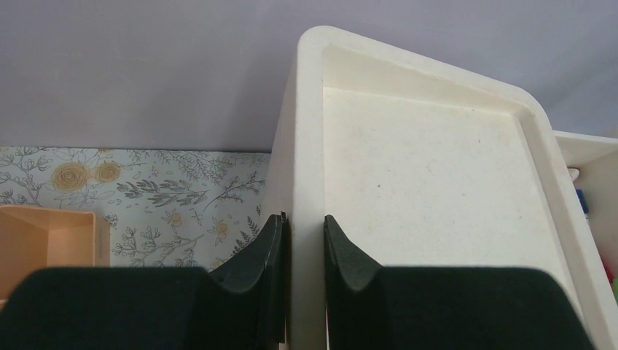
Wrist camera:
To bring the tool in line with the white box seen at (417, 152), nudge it right.
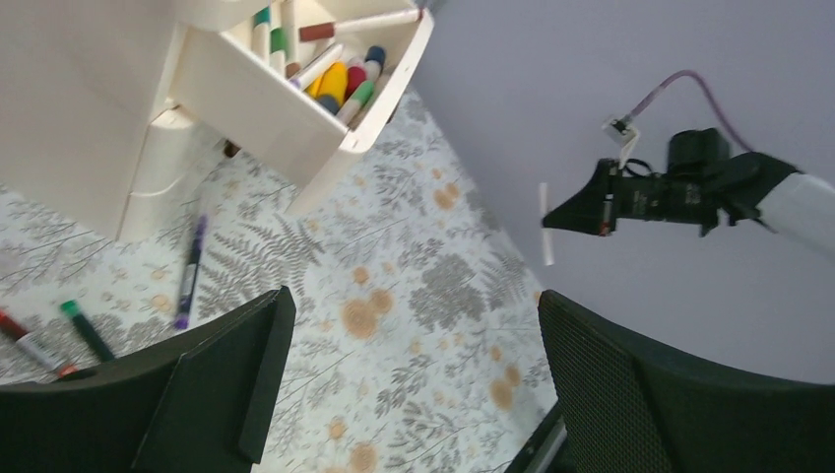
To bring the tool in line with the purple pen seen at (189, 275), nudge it left.
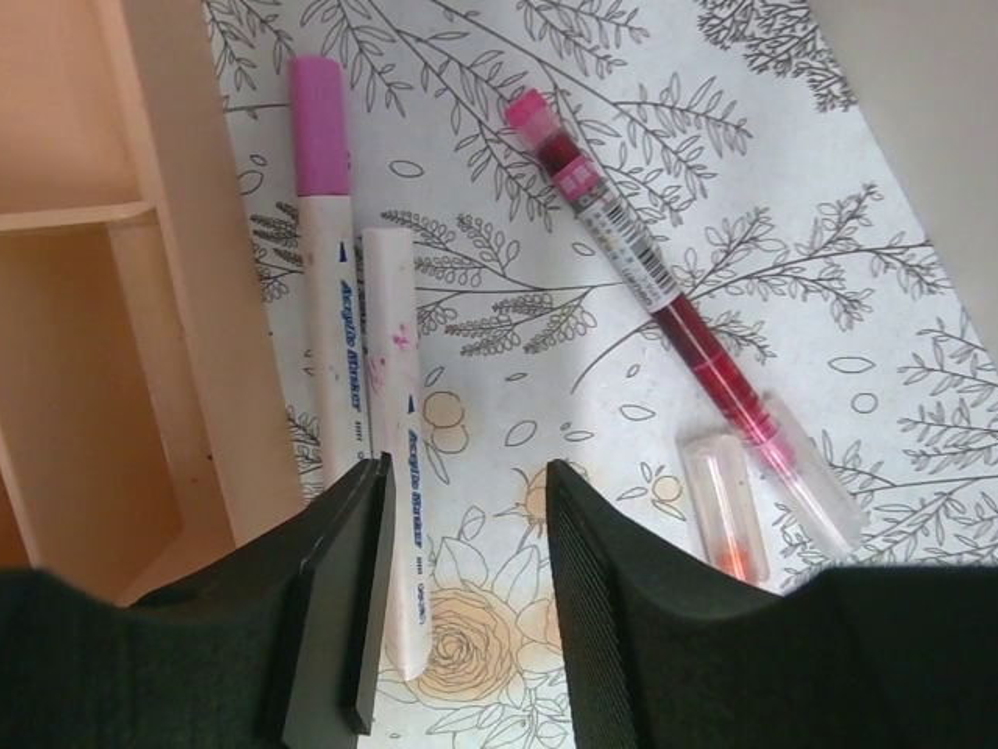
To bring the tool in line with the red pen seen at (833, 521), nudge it right.
